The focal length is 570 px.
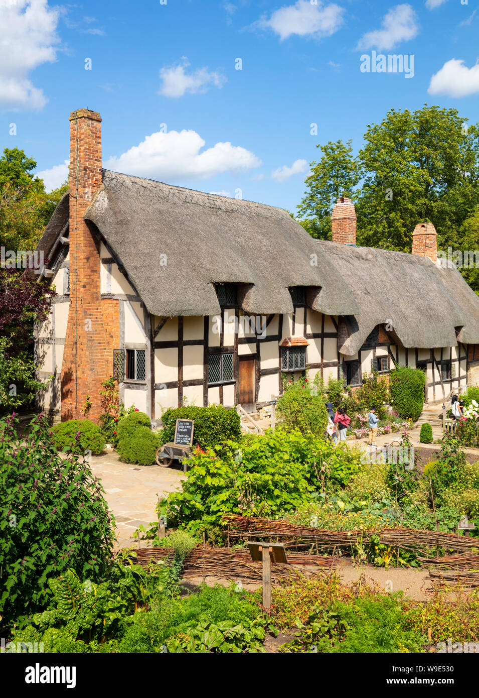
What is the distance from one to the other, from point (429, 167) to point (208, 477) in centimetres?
3499

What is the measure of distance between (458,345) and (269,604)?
24.4 m

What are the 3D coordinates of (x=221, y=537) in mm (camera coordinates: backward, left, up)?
(-7395, 229, -2456)

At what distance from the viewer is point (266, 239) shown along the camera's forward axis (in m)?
18.6

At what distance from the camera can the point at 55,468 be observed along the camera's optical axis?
571 centimetres

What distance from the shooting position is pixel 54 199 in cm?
3381

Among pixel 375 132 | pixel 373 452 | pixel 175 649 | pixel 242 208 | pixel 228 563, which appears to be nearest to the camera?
pixel 175 649

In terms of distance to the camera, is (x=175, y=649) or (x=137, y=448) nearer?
(x=175, y=649)

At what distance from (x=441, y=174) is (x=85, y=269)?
29731 millimetres

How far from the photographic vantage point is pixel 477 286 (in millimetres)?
34188

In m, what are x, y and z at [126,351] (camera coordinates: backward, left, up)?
(-14.84, 2.97, -0.07)

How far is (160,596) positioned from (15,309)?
10564 millimetres

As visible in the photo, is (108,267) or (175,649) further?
(108,267)

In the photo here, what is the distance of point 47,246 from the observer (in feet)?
56.1

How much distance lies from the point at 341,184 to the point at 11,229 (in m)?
21.9

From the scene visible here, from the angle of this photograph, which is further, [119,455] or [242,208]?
[242,208]

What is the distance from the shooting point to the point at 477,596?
18.9ft

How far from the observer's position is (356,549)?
7031 millimetres

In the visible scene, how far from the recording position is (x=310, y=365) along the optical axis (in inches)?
763

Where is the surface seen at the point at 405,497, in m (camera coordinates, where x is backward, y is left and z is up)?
(-8.82, -2.58, -2.31)

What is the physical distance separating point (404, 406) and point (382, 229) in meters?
15.9

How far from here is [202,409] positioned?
44.7 feet

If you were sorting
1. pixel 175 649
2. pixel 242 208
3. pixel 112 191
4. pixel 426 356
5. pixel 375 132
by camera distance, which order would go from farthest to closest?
pixel 375 132
pixel 426 356
pixel 242 208
pixel 112 191
pixel 175 649
